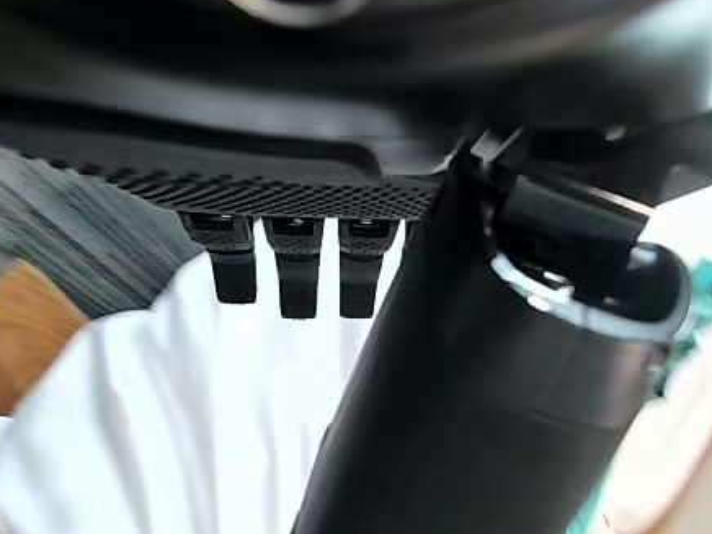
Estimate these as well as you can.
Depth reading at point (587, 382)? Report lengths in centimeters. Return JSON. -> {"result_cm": 6.2}
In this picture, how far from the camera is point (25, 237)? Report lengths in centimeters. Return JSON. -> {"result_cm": 65.0}
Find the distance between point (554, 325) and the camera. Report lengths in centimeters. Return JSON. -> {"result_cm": 6.0}
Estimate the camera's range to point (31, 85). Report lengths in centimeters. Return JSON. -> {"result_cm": 5.1}
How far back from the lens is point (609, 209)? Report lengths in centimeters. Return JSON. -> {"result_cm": 6.4}
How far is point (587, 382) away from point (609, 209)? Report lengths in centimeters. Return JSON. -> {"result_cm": 2.2}
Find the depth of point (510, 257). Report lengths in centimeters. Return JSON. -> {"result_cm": 6.5}
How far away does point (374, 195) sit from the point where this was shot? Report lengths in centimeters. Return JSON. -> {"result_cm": 8.0}
